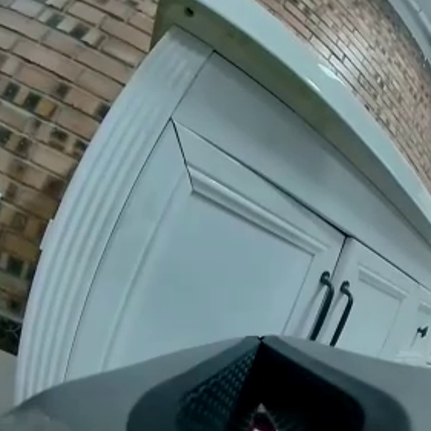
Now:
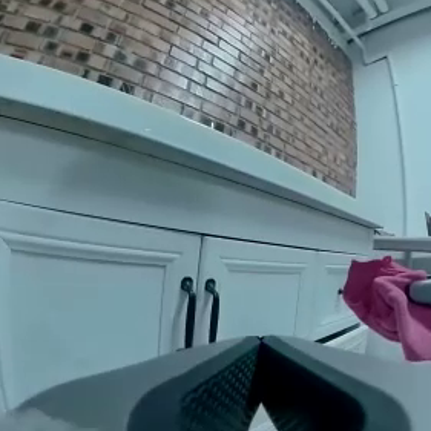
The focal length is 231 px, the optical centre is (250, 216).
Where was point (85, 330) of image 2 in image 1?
[226, 298]
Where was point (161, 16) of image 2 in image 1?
[298, 20]
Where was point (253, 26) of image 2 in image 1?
[374, 52]
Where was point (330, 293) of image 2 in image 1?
[413, 329]
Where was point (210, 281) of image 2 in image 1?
[346, 283]
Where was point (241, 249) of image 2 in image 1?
[372, 260]
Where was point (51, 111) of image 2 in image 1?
[280, 67]
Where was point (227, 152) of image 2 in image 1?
[394, 163]
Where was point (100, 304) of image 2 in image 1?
[250, 275]
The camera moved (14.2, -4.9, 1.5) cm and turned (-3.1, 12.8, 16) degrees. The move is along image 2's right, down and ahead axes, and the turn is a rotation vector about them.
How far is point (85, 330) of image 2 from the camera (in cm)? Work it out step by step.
Same point in image 1: (226, 298)
Lens distortion: too large to triangulate
Estimated depth ≈ 22.8 cm
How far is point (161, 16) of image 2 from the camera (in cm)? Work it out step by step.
Same point in image 1: (298, 20)
Lens distortion: too large to triangulate
Estimated depth ≈ 73.9 cm
